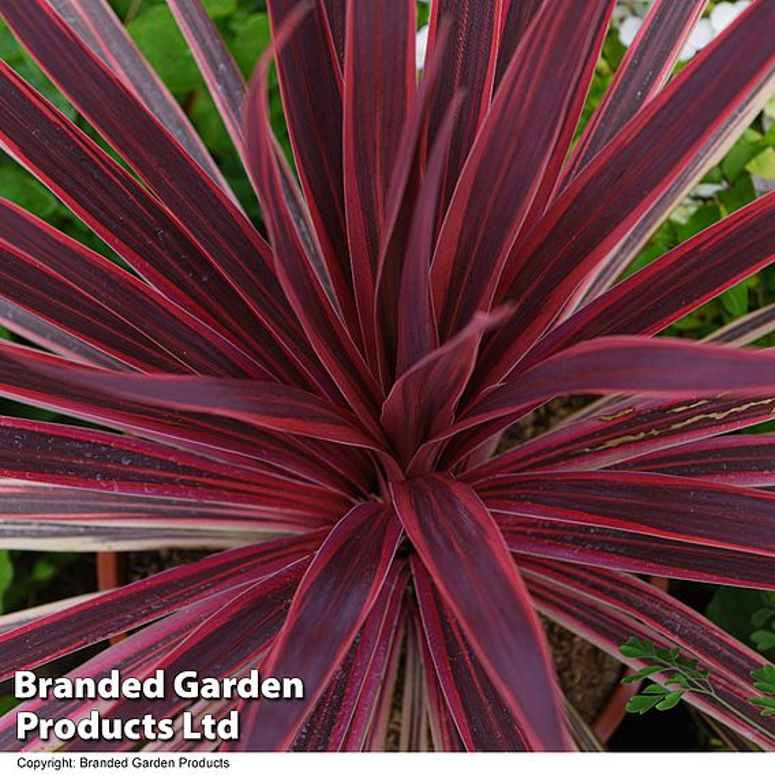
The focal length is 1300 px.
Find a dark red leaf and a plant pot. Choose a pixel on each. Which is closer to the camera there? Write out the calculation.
Dark red leaf: at (485, 599), depth ~ 39.4 cm
Plant pot: at (592, 715), depth ~ 63.3 cm
Depths: 39.4 < 63.3
Closer: dark red leaf
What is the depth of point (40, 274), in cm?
47.8
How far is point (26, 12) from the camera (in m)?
0.465
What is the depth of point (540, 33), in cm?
42.6
